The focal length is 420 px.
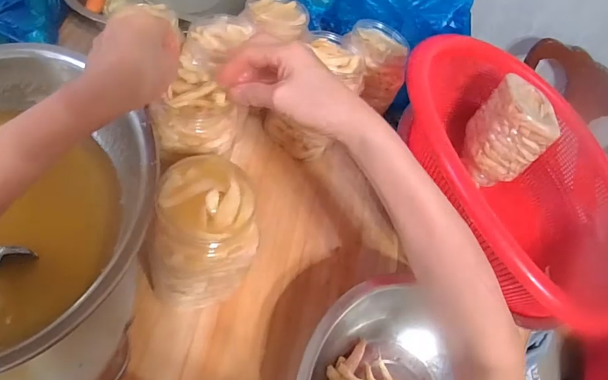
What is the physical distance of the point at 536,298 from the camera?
361mm

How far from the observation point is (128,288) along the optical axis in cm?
40.3

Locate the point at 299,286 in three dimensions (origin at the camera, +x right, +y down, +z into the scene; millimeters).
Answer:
(-4, 114, 497)

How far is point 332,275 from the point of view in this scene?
517 mm

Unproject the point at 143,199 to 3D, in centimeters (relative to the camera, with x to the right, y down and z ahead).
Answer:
(-13.2, 0.6, 33.3)

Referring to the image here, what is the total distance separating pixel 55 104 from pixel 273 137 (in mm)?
378

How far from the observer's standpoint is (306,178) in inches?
23.12

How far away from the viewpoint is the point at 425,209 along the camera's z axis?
33.0 cm

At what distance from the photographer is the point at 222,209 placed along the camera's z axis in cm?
33.9

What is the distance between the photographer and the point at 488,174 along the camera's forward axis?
605 millimetres

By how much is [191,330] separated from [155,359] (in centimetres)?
5.1

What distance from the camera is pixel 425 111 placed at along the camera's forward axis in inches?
16.81

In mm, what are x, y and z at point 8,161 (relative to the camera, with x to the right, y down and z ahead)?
(-175, -24, 211)

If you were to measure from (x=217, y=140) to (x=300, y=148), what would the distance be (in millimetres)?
182

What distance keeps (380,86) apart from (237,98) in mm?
273

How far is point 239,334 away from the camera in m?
0.442
